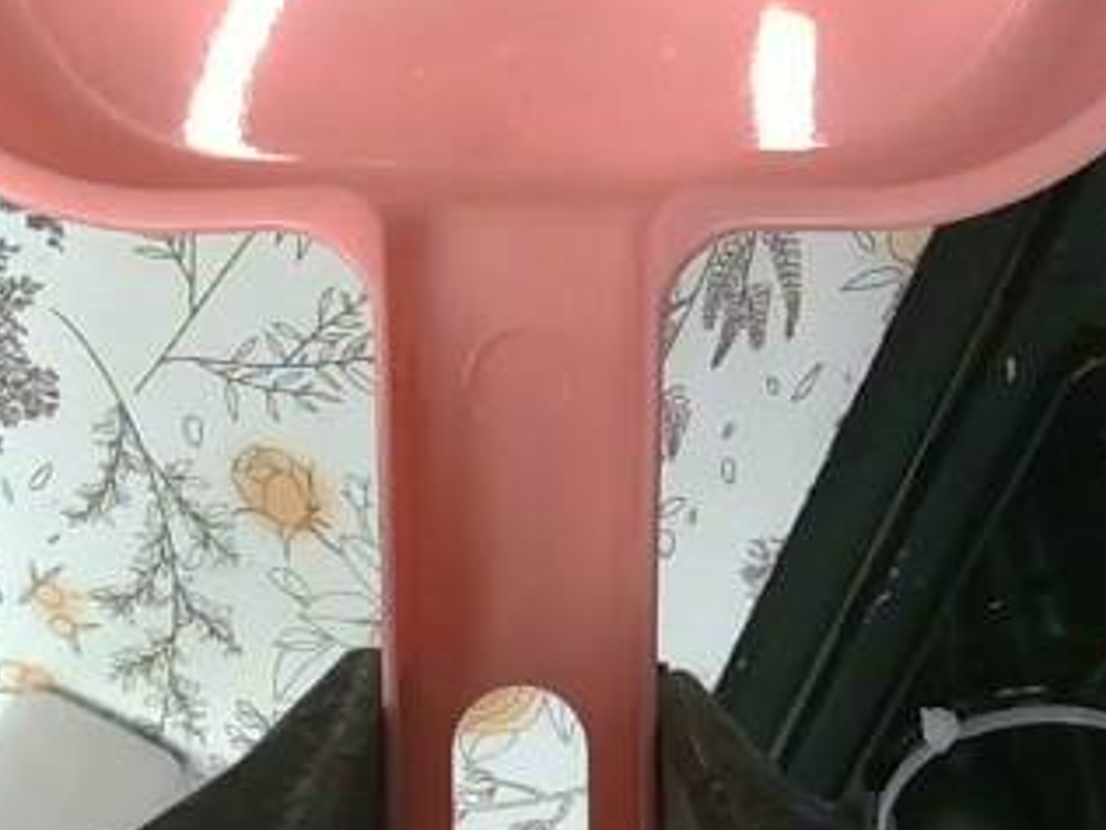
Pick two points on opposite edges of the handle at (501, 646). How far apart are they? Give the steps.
Physical size ≈ 2.5 cm
Edge pixels: (386, 646), (652, 646)
Apparent size = 652 - 386 = 266 px
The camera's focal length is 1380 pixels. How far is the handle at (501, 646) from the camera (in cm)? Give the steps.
Depth = focal length · physical size / apparent size = 1380 · 2.5 / 266 = 13.0 cm
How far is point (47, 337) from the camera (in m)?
0.27
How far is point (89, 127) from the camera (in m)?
0.14
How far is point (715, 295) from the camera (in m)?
0.24
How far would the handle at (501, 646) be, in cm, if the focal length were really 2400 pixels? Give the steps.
Depth = focal length · physical size / apparent size = 2400 · 2.5 / 266 = 22.6 cm
